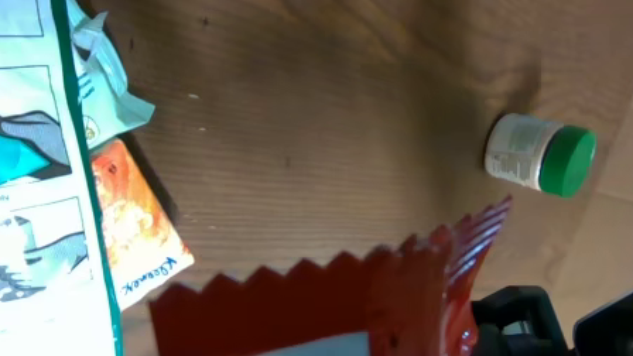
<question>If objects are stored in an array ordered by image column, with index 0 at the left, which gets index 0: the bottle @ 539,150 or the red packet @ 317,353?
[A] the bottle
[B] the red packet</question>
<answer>B</answer>
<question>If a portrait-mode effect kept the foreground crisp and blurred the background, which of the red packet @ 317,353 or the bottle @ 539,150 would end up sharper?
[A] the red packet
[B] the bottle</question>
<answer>A</answer>
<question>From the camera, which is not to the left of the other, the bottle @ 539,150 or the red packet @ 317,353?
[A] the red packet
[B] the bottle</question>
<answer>B</answer>
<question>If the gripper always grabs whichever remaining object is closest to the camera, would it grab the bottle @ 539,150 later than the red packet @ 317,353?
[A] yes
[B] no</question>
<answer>A</answer>
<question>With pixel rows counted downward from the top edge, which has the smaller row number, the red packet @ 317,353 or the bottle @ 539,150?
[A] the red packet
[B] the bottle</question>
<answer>B</answer>
